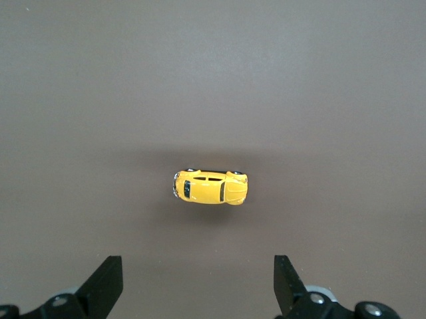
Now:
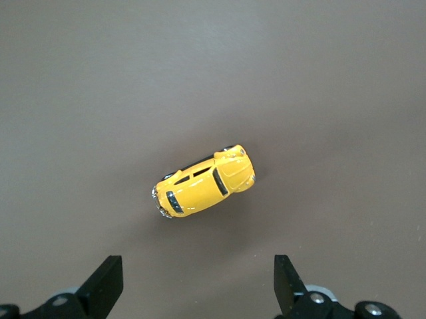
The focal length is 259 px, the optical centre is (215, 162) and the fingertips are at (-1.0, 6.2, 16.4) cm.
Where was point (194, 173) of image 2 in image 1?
[209, 177]
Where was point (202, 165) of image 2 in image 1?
[216, 175]
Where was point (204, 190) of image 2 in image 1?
[210, 191]
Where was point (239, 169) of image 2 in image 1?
[238, 190]
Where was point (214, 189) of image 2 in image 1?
[217, 194]
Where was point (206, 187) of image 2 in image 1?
[212, 190]
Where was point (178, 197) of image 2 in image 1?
[191, 187]
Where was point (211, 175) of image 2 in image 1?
[219, 185]
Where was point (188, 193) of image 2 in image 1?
[198, 187]
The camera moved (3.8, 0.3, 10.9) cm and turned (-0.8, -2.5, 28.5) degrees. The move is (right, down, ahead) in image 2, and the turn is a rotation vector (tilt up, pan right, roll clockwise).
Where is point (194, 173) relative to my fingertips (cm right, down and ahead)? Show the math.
Match in image 1: (209, 177)
Lens distortion: small
Corrected for the turn = (209, 177) rotated by (0.8, 2.5, -28.5) degrees = (227, 172)
Disparity in x = 227 − 194 = 33 px
Pixels from centre = 227 − 215 = 12 px
Depth = (focal length × move right − pixels from centre × move ahead) / disparity = (259 × 3.8 − 12 × 10.9) / 33 = (984.2 − 130.8) / 33 = 853.4 / 33 = 25.9 cm
Right of the camera = (x − centre x) × depth / focal length = (194 − 215) × 25.9 / 259 = -2.1 cm
Down from the camera = (y − centre y) × depth / focal length = (173 − 162) × 25.9 / 259 = 1.1 cm
From the fingertips = (right, down, depth) − fingertips = (-2.1, 1.1, 25.9) − (-1.0, 6.2, 16.4) = (-1.1, -5.1, 9.5) cm
Between the fingers? no
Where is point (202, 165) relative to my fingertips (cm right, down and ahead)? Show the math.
Match in image 1: (216, 175)
Lens distortion: small
Corrected for the turn = (216, 175) rotated by (0.8, 2.5, -28.5) degrees = (232, 167)
Disparity in x = 232 − 202 = 30 px
Pixels from centre = 232 − 215 = 17 px
Depth = (focal length × move right − pixels from centre × move ahead) / disparity = (259 × 3.8 − 17 × 10.9) / 30 = (984.2 − 185.3) / 30 = 798.9 / 30 = 26.6 cm
Right of the camera = (x − centre x) × depth / focal length = (202 − 215) × 26.6 / 259 = -1.3 cm
Down from the camera = (y − centre y) × depth / focal length = (165 − 162) × 26.6 / 259 = 0.3 cm
From the fingertips = (right, down, depth) − fingertips = (-1.3, 0.3, 26.6) − (-1.0, 6.2, 16.4) = (-0.3, -5.9, 10.2) cm
Between the fingers? no
